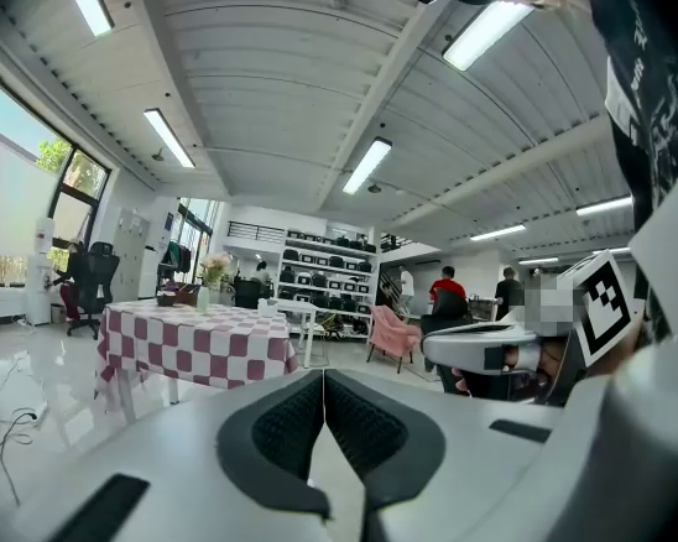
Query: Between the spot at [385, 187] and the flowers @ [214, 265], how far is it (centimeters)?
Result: 313 cm
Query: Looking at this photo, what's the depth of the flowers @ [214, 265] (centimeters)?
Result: 80 cm
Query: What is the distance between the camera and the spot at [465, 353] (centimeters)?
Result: 14 cm
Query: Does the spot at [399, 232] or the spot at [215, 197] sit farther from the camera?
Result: the spot at [399, 232]
